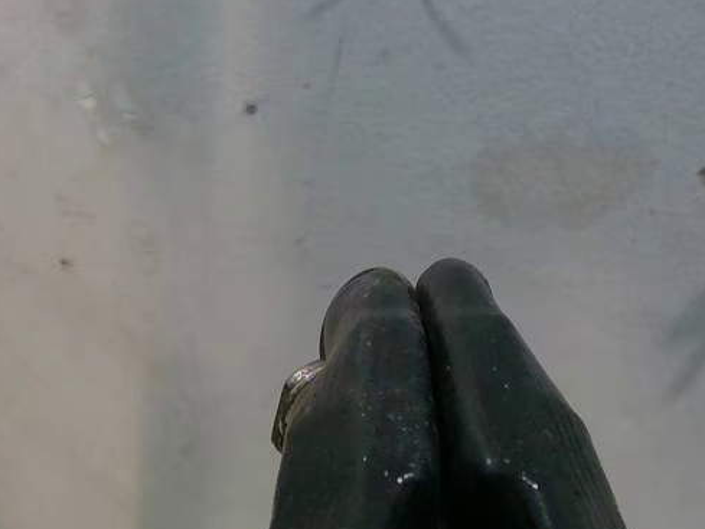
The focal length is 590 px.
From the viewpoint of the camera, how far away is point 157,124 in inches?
15.49

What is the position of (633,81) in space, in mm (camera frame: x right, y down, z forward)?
(112, -73, 227)

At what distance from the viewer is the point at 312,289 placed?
358 millimetres

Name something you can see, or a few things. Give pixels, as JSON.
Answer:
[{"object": "metal ring", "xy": [290, 397]}]

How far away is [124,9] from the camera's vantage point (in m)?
0.379

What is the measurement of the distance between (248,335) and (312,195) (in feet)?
0.397

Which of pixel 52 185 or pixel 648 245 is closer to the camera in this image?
pixel 648 245

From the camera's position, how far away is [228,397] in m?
0.439

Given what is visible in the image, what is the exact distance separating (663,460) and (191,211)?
0.315 meters

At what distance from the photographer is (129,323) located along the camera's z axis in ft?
1.597

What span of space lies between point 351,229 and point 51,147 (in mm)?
288

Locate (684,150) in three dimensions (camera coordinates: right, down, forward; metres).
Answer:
(0.131, -0.045, 0.223)

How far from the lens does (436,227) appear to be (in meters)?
0.297

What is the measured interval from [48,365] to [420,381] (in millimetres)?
611

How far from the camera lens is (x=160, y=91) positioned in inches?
15.08

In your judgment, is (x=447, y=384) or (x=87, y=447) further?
(x=87, y=447)

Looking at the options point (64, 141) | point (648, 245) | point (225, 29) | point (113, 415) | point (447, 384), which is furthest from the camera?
point (113, 415)

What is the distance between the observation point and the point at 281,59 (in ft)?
1.052
